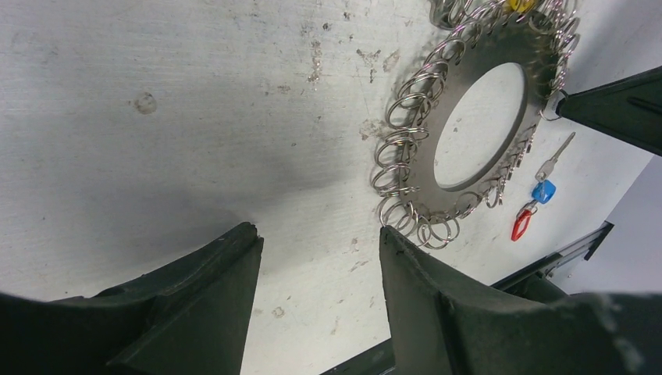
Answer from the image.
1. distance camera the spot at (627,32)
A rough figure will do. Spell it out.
twenty-six centimetres
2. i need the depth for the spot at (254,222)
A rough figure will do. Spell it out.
sixteen centimetres
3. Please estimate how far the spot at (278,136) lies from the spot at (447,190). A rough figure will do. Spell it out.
fourteen centimetres
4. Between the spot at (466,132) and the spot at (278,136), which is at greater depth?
the spot at (466,132)
